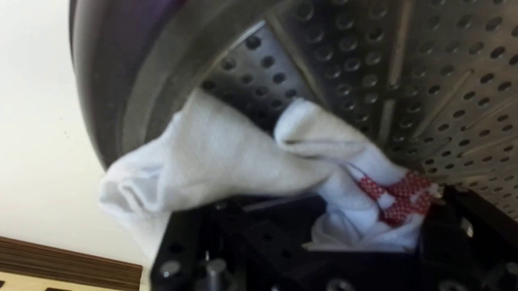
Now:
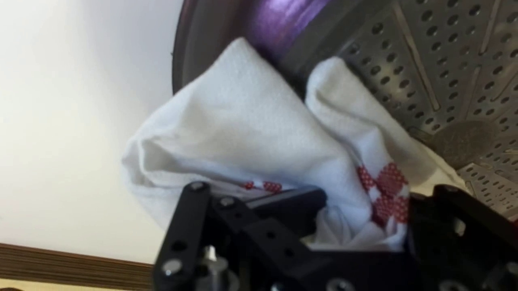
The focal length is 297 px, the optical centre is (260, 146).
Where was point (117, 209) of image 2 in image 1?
[42, 199]
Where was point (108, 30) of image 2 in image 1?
out of view
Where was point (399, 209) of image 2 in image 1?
on the gripper
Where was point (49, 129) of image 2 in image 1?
out of view
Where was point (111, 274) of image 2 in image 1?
[40, 261]
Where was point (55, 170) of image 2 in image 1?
out of view
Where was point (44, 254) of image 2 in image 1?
out of view
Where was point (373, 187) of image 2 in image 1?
moved
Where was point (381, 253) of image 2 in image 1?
on the gripper
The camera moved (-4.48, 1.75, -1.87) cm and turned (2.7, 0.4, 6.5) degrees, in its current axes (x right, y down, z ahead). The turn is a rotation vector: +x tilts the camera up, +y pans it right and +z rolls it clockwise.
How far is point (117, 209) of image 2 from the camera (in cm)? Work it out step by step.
In image 1: (42, 199)
Lens distortion: small
Without the rotation = (42, 199) rotated by (-2.7, -0.4, -6.5) degrees = (45, 239)
Disparity in x = 45 − 117 = -72 px
Pixels from centre = 45 − 260 = -215 px
Depth = (focal length × move right − pixels from centre × move ahead) / disparity = (297 × (-4.48) − (-215) × (-1.87)) / (-72) = (-1330.56 − 402.05) / (-72) = -1732.61 / (-72) = 24.1 cm
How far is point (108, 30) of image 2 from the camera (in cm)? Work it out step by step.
In image 1: out of view, so can't triangulate
Estimated depth ≈ 14.8 cm
